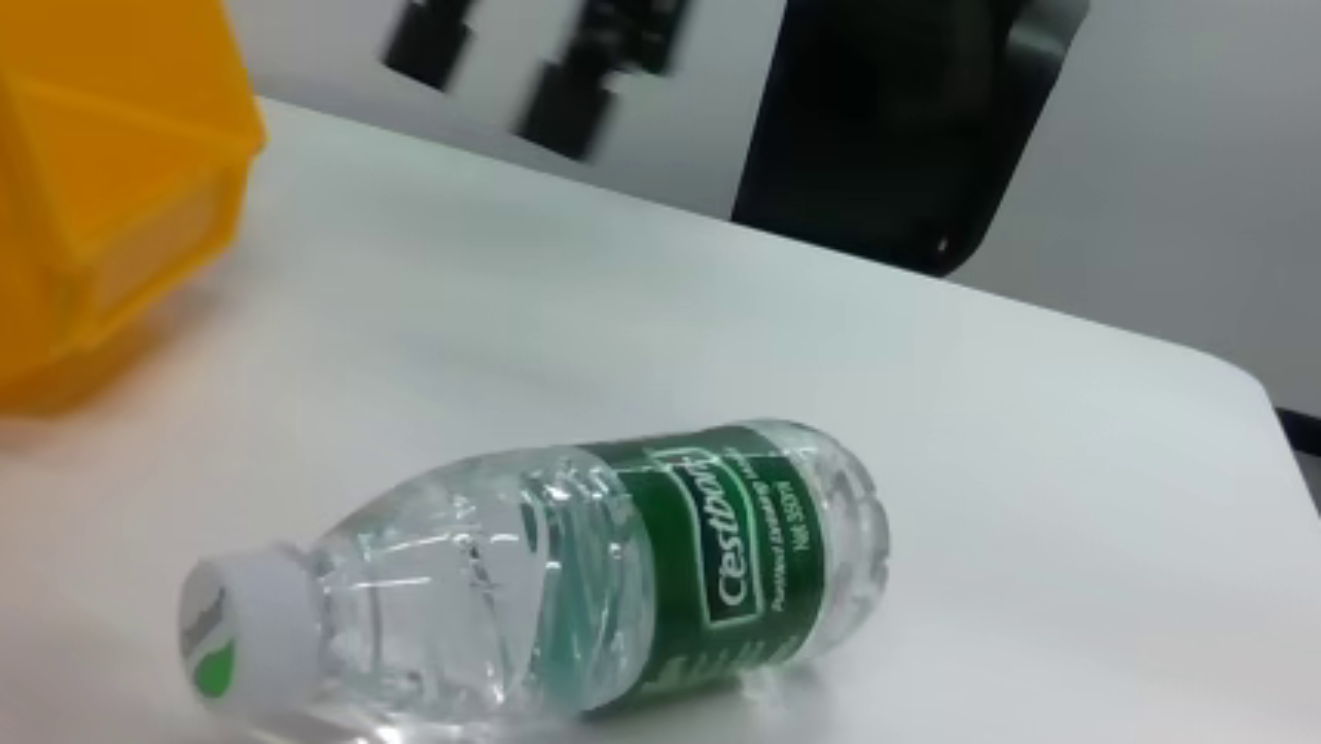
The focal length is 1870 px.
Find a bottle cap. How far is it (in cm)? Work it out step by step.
Location: (251, 618)
Opposite edges: (238, 556), (264, 712)
Size in the image = √((264 − 238)² + (712 − 556)²) = 158 px
True size ≈ 3.1 cm
Depth = focal length × true size ÷ size in the image = 1870 × 3.1 ÷ 158 = 36.7 cm
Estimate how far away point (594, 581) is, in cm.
41.5
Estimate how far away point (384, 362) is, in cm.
61.0
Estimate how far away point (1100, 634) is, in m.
0.537
